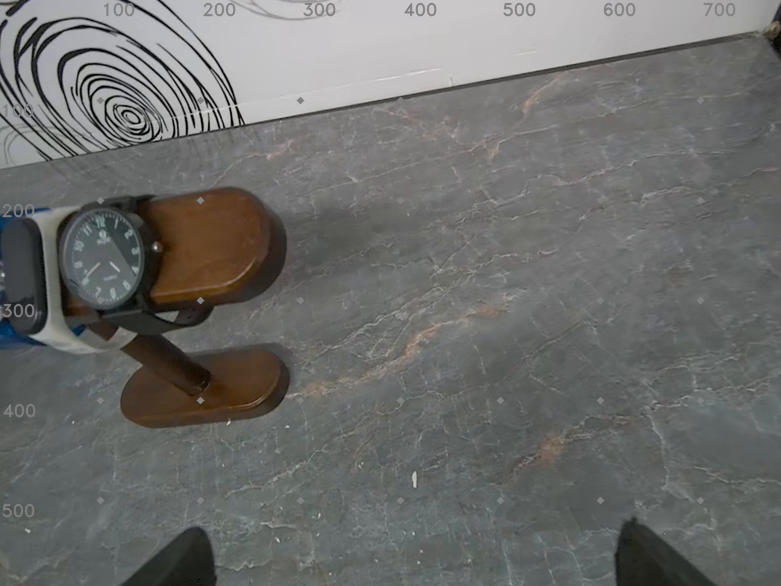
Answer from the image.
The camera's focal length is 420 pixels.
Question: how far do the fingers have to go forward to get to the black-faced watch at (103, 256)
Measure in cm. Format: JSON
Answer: {"value_cm": 9.8}

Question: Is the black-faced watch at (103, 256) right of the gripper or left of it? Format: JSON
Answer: {"value": "left"}

